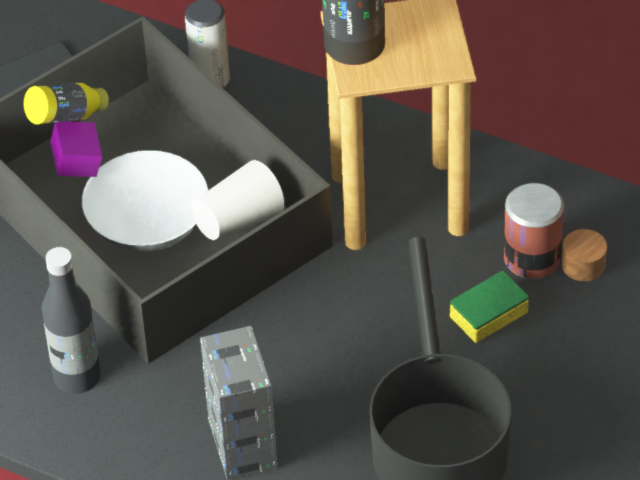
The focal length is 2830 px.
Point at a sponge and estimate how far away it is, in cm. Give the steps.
Pixel: (489, 306)
Edge pixels: (458, 324), (519, 288)
Span in the image = √((519 − 458)² + (324 − 288)²) = 71 px
Physical span ≈ 9.1 cm
Distance from the camera = focal length × physical span / span in the image = 2830 × 9.1 / 71 = 362.7 cm
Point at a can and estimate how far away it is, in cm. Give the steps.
Pixel: (533, 230)
Edge pixels: (532, 278), (535, 183)
Span in the image = √((535 − 532)² + (278 − 183)²) = 95 px
Physical span ≈ 12.6 cm
Distance from the camera = focal length × physical span / span in the image = 2830 × 12.6 / 95 = 375.3 cm
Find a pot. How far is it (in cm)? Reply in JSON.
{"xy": [438, 406], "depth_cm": 351.2}
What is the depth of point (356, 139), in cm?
352.7
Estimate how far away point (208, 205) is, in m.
3.603
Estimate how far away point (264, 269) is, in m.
3.618
